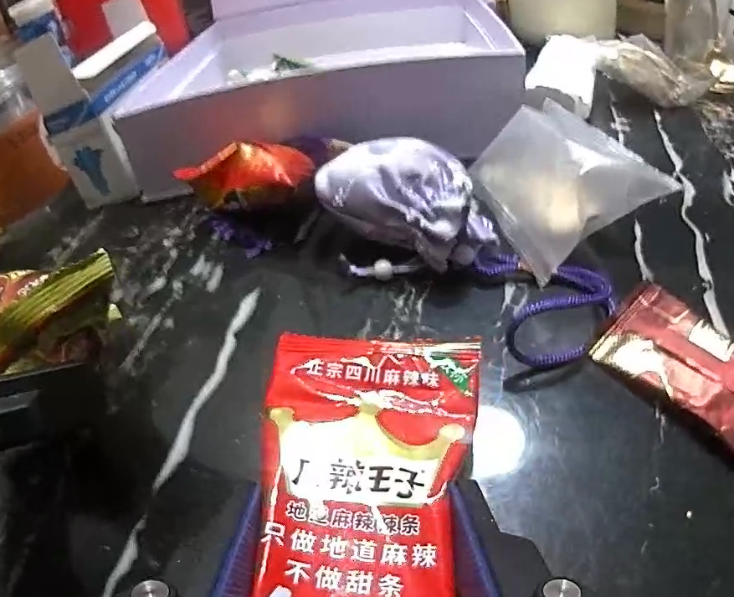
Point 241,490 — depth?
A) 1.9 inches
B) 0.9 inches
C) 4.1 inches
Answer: C
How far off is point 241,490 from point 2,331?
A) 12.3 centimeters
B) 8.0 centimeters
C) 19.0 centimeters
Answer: B
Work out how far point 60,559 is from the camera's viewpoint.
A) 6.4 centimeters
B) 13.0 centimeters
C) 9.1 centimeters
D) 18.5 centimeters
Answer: B
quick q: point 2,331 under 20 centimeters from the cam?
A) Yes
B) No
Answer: A
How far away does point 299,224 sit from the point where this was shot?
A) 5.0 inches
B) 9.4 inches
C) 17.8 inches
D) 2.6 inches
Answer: B
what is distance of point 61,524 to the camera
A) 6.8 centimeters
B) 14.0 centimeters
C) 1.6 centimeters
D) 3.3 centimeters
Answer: B
